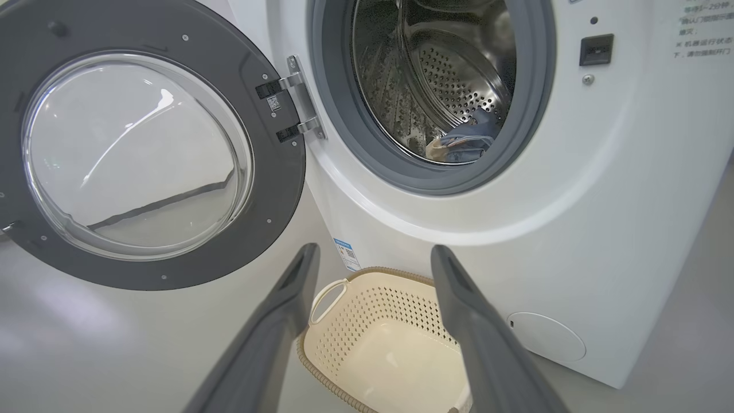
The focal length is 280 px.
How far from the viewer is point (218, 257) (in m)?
0.486

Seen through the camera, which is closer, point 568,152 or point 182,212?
point 568,152

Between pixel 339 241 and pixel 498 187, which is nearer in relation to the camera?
pixel 498 187

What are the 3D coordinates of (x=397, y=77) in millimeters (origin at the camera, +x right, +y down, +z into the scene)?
(66, -277, 599)

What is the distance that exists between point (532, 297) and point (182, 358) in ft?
2.470

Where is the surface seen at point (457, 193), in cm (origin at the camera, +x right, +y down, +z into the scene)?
(12.1, -1.6, 37.1)

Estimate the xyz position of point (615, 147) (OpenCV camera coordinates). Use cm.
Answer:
(19.8, -4.6, 21.5)

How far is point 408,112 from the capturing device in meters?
0.598

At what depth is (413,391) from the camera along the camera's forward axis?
0.455m

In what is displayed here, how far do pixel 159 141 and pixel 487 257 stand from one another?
1.539 feet

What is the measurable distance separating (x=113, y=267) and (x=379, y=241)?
1.405 feet

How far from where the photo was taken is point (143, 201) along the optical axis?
386mm

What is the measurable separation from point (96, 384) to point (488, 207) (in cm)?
95.4

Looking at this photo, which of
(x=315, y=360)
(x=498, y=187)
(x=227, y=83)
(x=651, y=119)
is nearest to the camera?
(x=651, y=119)

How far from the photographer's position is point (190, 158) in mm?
400

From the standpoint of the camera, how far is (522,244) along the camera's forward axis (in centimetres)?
32.1

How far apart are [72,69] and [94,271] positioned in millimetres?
280

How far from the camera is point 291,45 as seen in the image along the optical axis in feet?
1.346

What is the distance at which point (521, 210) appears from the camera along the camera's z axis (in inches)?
12.39

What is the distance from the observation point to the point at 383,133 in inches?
19.07

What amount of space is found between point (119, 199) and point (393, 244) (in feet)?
1.367

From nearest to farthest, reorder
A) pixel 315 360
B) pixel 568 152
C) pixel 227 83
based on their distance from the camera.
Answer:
pixel 568 152 → pixel 227 83 → pixel 315 360

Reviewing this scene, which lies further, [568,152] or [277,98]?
[277,98]
